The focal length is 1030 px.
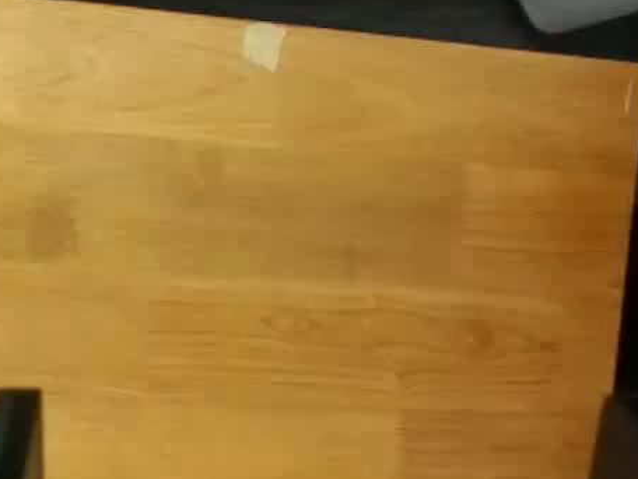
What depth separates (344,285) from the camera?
0.633m

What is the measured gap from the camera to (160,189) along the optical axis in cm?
58.9

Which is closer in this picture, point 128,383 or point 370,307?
point 128,383

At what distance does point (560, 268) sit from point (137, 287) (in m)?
0.271

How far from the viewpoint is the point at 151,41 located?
1.927 ft

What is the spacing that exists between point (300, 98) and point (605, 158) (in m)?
0.205

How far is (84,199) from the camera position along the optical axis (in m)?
0.573

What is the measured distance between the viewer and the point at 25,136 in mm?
560

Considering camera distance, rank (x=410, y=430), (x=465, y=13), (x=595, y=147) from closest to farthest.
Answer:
(x=410, y=430)
(x=595, y=147)
(x=465, y=13)

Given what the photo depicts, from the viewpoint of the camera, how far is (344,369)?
0.634 meters

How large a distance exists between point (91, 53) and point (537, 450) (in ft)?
1.222

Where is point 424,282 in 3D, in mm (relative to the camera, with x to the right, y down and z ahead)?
(62, 27, 652)

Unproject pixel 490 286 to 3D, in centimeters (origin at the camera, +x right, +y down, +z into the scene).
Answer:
(10.3, 3.0, 66.8)

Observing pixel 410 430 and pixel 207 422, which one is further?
pixel 410 430

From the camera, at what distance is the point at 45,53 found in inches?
22.21

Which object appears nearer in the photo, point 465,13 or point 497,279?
point 497,279

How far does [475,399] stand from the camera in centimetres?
66.6

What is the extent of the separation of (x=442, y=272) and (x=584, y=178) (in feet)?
0.363

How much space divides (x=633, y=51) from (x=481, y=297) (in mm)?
1051

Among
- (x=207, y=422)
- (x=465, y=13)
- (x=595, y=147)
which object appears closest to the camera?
(x=207, y=422)

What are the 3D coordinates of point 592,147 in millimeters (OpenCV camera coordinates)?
(166, -56, 693)

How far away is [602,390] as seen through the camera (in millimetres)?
697

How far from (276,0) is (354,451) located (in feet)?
2.977
